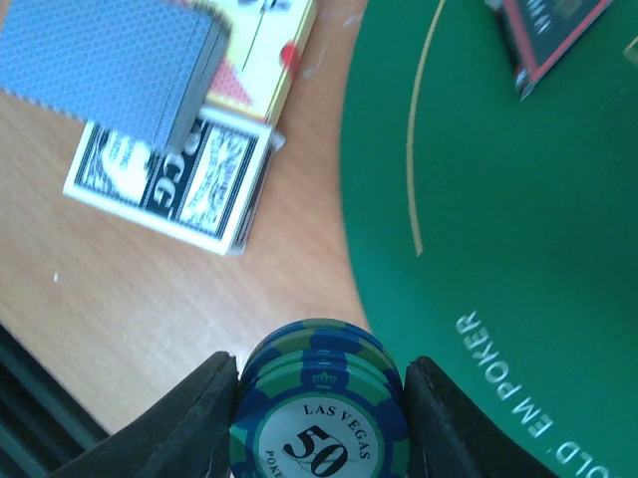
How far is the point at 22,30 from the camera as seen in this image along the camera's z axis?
17.4 cm

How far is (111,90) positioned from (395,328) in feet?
0.571

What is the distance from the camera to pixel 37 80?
0.570ft

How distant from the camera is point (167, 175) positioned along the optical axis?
7.37 inches

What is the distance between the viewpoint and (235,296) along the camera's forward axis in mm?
206

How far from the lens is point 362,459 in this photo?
0.083 meters

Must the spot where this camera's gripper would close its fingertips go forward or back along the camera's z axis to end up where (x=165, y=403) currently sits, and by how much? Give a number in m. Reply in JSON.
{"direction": "back", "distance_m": 0.030}

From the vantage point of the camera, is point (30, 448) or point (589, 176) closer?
point (589, 176)

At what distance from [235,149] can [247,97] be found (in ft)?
0.083

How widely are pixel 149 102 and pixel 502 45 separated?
0.565 ft

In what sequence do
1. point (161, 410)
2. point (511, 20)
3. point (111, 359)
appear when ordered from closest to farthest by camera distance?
1. point (161, 410)
2. point (511, 20)
3. point (111, 359)

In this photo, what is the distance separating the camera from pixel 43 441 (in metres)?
0.213

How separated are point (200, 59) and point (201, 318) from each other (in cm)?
12.7

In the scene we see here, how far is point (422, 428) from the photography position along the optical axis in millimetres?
78

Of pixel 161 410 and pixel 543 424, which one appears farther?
pixel 543 424

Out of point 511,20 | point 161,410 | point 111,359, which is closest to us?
point 161,410

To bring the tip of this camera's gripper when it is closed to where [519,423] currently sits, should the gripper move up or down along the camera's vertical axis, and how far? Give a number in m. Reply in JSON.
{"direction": "down", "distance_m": 0.060}

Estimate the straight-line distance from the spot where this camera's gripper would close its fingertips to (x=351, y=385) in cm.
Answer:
1.8

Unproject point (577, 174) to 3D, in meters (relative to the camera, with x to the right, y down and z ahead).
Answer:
(0.128, -0.032, 0.192)

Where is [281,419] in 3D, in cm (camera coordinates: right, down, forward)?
(-0.8, 3.8, 8.0)

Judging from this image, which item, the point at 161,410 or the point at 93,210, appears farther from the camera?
the point at 93,210

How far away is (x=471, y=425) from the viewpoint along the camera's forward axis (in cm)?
6.1

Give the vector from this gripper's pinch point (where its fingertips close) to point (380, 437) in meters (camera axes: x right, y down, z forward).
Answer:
(0.012, 0.008, -0.014)

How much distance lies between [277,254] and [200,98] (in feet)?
0.276

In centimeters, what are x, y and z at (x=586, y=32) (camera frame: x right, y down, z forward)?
(13.2, -10.2, 19.1)

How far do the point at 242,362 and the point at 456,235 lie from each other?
0.422ft

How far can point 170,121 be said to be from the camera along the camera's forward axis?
0.558 feet
